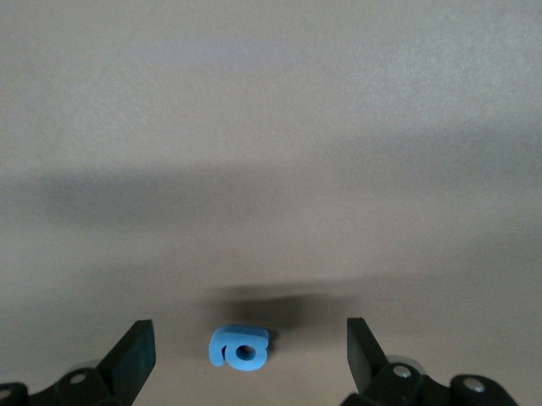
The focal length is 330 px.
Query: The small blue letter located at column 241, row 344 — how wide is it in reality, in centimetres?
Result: 3.1 centimetres
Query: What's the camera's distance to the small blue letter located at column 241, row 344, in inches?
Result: 7.1 inches
